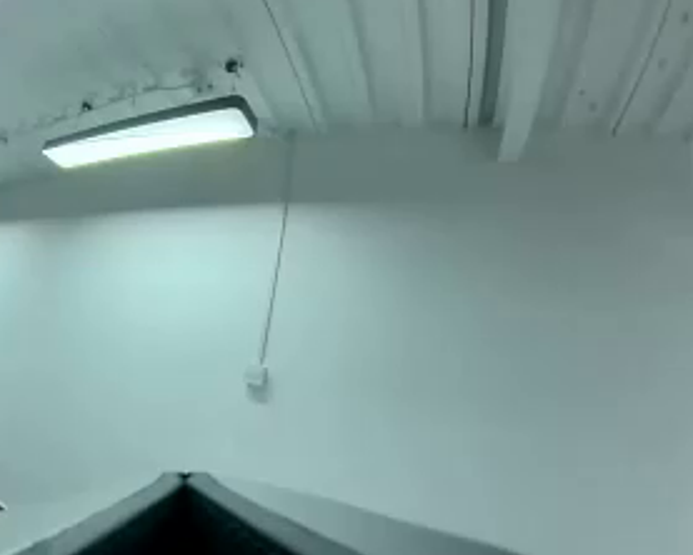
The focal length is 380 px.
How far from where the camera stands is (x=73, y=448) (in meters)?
1.619

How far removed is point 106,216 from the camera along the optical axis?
212.5 cm

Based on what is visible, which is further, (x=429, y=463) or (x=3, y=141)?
(x=3, y=141)

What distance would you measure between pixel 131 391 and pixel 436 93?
2126 mm

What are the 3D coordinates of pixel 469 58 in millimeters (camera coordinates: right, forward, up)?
(572, 1576, 896)

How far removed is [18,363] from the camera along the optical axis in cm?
184.6

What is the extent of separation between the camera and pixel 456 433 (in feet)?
4.940

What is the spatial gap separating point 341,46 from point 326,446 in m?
1.664

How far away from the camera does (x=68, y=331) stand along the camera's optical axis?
73.95 inches

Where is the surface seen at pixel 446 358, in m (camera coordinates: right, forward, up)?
(0.410, 1.604, -0.319)

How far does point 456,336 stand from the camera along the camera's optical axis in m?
1.625

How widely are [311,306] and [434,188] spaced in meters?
0.789

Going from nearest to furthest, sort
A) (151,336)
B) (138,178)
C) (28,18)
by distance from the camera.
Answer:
(28,18), (151,336), (138,178)

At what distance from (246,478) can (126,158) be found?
2.212 meters

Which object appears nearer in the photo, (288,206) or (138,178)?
(288,206)

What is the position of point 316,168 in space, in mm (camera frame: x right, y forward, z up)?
(-136, 1980, 566)

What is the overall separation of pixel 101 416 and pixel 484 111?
2.526m

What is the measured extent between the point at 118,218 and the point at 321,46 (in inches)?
63.33

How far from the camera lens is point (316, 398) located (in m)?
1.607

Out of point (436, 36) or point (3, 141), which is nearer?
point (436, 36)

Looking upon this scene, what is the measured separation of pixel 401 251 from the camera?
1.775 m

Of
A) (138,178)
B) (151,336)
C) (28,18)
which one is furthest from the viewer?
(138,178)

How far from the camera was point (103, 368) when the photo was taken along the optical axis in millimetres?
1763
